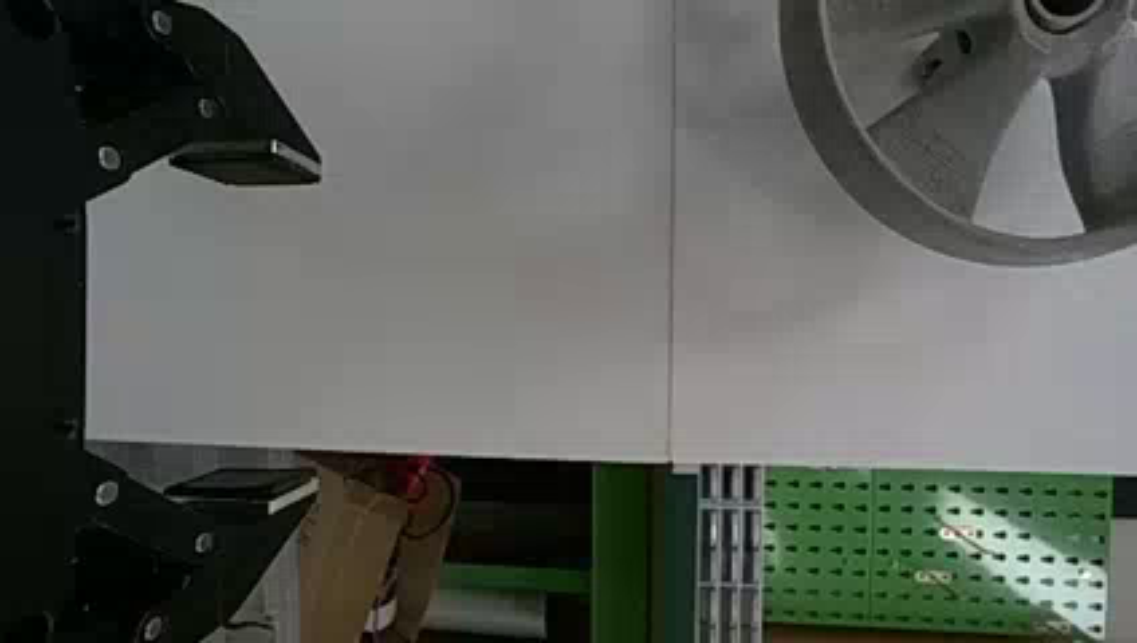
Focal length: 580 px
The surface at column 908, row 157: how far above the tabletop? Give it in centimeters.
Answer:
9.9
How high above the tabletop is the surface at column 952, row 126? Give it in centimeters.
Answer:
10.2
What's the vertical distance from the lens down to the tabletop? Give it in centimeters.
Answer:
45.0
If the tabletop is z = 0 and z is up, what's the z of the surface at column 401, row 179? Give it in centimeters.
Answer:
0.0
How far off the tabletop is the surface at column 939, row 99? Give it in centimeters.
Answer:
10.3
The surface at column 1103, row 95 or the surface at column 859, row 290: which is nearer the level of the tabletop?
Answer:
surface at column 859, row 290
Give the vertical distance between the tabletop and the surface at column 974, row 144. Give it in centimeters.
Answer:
10.0
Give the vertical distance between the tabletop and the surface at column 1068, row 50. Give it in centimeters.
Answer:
10.9
